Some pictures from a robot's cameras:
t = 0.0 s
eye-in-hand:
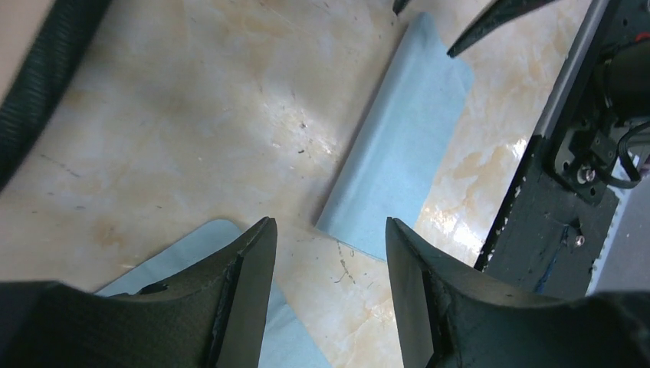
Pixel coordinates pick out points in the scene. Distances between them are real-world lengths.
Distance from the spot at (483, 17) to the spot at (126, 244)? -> 0.194 m
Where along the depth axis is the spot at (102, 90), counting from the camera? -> 0.143 m
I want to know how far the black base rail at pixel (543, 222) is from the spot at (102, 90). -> 0.299 m
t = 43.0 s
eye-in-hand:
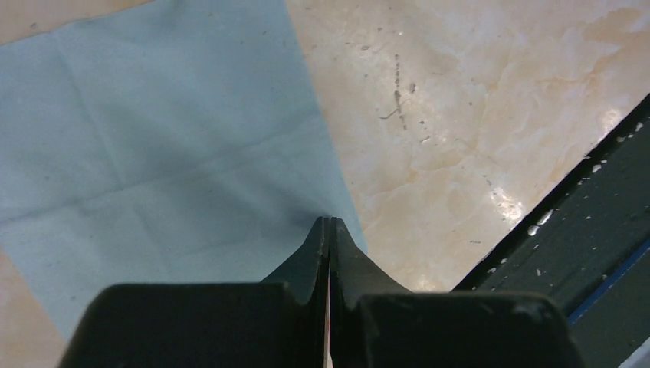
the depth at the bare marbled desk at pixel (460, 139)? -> 0.156 m
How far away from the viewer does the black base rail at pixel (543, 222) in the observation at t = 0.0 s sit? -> 0.258 m
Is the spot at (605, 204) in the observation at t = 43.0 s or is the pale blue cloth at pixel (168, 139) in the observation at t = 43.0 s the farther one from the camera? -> the spot at (605, 204) in the observation at t = 43.0 s
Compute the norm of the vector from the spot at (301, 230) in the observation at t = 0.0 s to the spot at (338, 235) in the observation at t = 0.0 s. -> 0.023 m
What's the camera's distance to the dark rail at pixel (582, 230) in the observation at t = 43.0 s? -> 0.179 m
